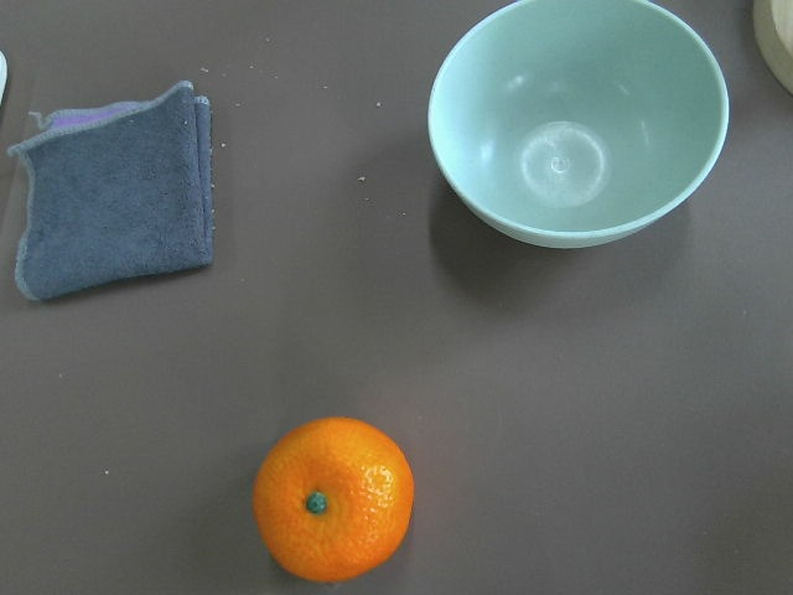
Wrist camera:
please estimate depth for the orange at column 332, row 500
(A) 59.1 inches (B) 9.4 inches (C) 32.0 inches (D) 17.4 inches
B

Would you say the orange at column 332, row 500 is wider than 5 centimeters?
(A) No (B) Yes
B

